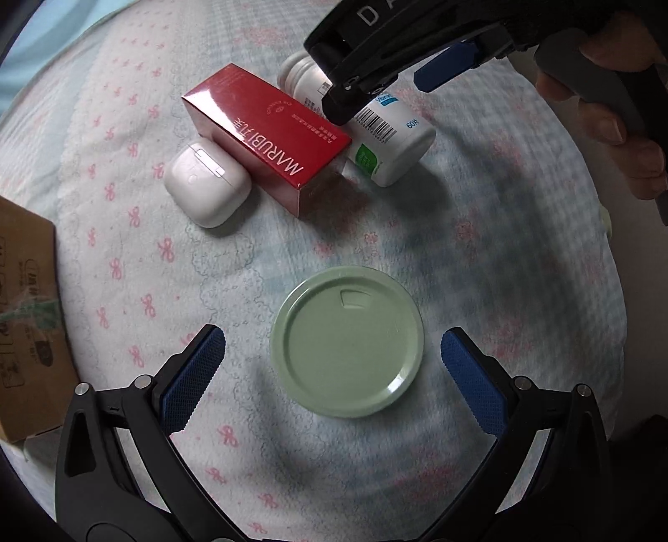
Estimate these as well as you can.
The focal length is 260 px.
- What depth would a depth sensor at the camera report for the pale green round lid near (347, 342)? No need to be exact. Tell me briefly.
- 12 cm, roughly.
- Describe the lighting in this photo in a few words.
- Dim and uneven, with soft shadows
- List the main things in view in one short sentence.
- A round green lid-like object, a red box, a white earbud case, a white bottle, a cardboard box, two black grippers with blue pads and a hand are in view on and around a patterned cloth.
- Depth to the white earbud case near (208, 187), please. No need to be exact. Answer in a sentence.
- Its depth is about 12 cm.
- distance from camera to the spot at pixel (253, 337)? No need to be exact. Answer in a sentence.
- Its depth is about 13 cm.
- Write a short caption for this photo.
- Gripper poised around a green disc
